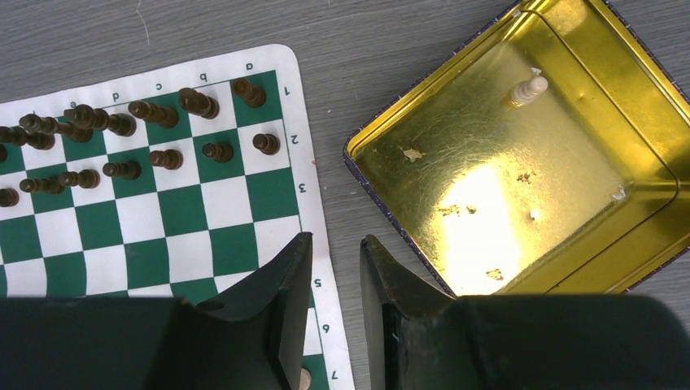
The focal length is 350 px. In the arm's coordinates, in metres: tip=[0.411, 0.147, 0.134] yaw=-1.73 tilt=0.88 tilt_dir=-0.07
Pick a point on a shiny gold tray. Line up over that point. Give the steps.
Shiny gold tray: pixel (530, 192)
Going straight down, the gripper lands at: (352, 224)
Offset right in the picture ≈ 0.128 m
Offset up in the picture ≈ 0.024 m
Picture right, in the arm's axes = (cos(yaw), sin(yaw)) = (cos(-1.73), sin(-1.73)) = (-0.159, -0.987)
Picture up, in the arm's axes = (-sin(yaw), cos(yaw)) = (0.987, -0.159)
Move = offset right × picture right + offset up × picture up = 0.128 × (-0.159, -0.987) + 0.024 × (0.987, -0.159) = (0.003, -0.130) m
Goal = tip + move = (0.411, 0.147) + (0.003, -0.130) = (0.414, 0.017) m
Distance to move = √(0.003² + (-0.130)²) = 0.130 m
Lined up already (within 0.02 m)? 0.130 ≥ 0.02, so no
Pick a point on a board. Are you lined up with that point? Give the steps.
Board: pixel (163, 235)
Going straight down, the gripper lands at: (352, 224)
Offset right in the picture ≈ -0.150 m
Offset up in the picture ≈ -0.010 m
Picture right, in the arm's axes = (cos(yaw), sin(yaw)) = (cos(-1.73), sin(-1.73)) = (-0.159, -0.987)
Picture up, in the arm's axes = (-sin(yaw), cos(yaw)) = (0.987, -0.159)
Move = offset right × picture right + offset up × picture up = -0.150 × (-0.159, -0.987) + (-0.010) × (0.987, -0.159) = (0.014, 0.150) m
Goal = tip + move = (0.411, 0.147) + (0.014, 0.150) = (0.425, 0.297) m
Distance to move = √(0.014² + 0.150²) = 0.151 m
Lined up (within 0.02 m)? 0.151 ≥ 0.02, so no
